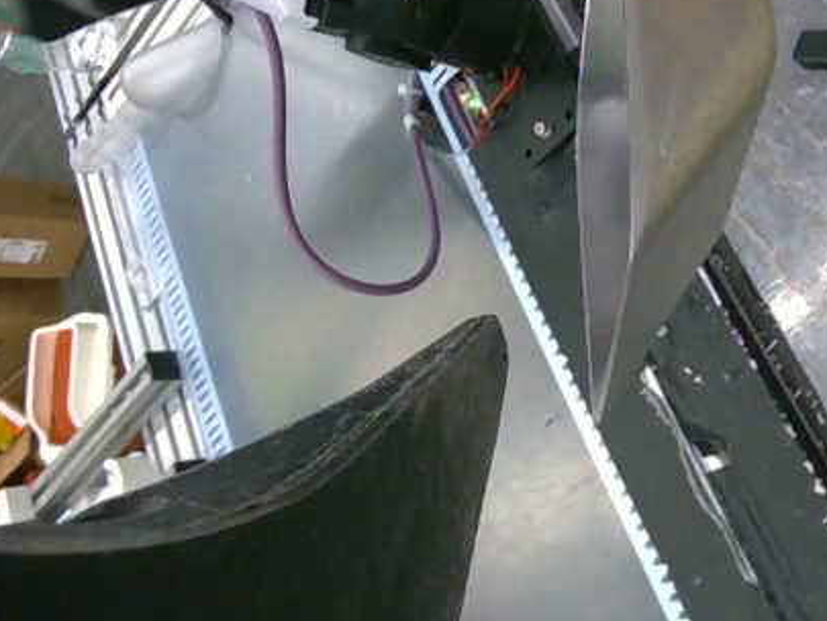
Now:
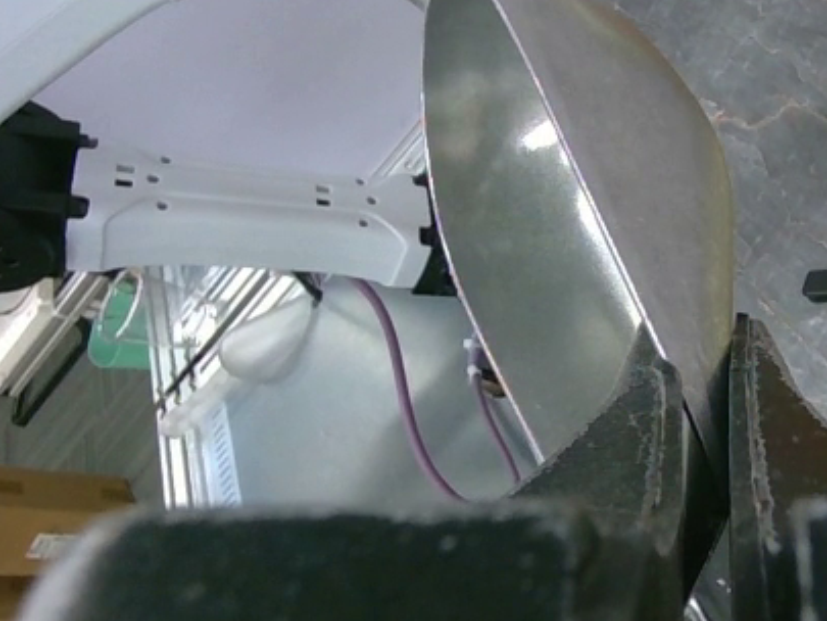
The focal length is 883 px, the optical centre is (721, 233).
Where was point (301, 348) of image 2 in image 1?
[216, 80]
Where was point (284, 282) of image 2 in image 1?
[188, 3]
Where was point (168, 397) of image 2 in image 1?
[78, 125]
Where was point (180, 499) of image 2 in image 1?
[108, 238]
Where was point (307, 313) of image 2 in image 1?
[218, 40]
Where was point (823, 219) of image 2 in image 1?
out of view
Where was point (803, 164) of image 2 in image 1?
out of view
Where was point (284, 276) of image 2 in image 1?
out of view
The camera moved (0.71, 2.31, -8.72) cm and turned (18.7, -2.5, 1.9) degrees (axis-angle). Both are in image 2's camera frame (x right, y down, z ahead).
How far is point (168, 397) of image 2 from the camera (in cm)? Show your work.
In image 1: (78, 125)
Lens distortion: too large to triangulate
Depth ≈ 102.7 cm
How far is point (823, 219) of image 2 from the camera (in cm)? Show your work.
In image 1: out of view, so can't triangulate
Depth ≈ 59.5 cm
